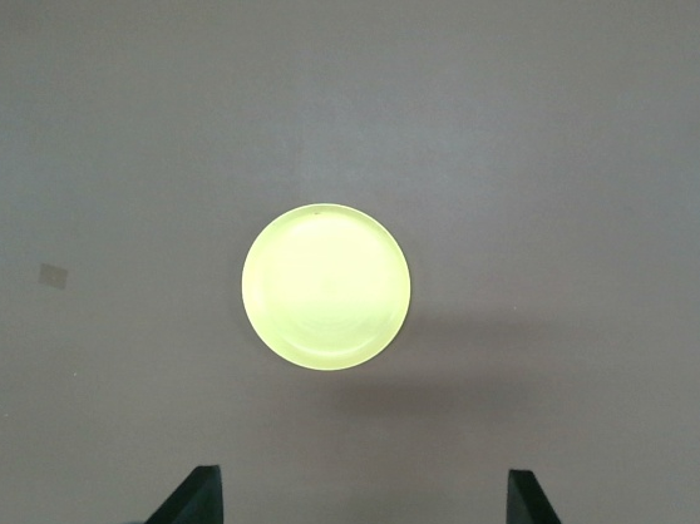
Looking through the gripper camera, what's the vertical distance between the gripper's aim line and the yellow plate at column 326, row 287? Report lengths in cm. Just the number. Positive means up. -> +3.1
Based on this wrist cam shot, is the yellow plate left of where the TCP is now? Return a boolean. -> True
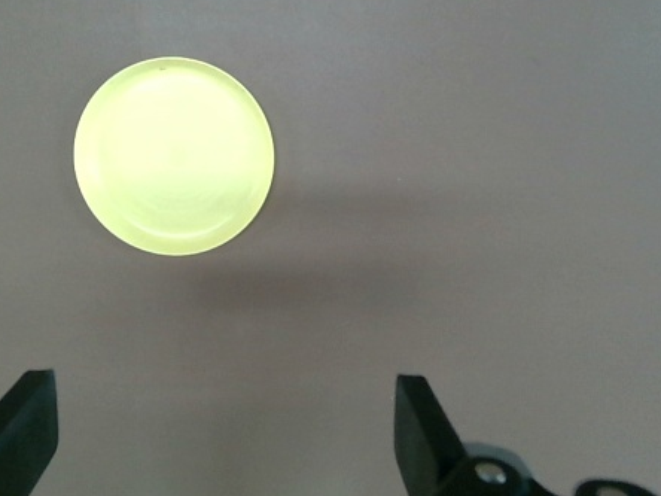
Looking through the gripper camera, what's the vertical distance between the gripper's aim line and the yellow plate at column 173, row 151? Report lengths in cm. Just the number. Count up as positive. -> +3.9
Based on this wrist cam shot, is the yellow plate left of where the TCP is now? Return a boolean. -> True
